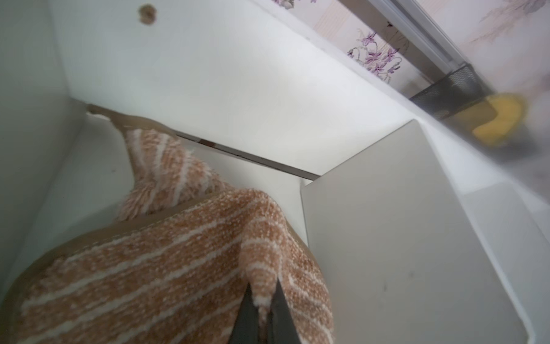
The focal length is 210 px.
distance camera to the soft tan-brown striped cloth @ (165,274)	97 mm
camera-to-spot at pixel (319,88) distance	112 mm
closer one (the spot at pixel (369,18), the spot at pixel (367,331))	The spot at pixel (367,331)
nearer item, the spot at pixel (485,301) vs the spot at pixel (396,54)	The spot at pixel (485,301)
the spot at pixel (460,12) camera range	328 mm
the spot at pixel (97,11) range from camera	73 mm
